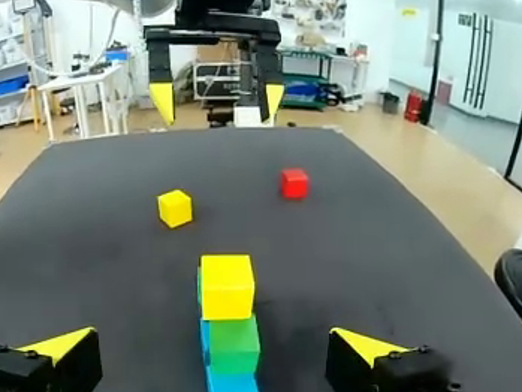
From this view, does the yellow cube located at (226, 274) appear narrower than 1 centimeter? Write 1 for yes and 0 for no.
0
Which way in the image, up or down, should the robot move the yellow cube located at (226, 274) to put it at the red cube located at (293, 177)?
up
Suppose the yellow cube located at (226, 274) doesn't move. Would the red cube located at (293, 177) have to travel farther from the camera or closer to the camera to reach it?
closer
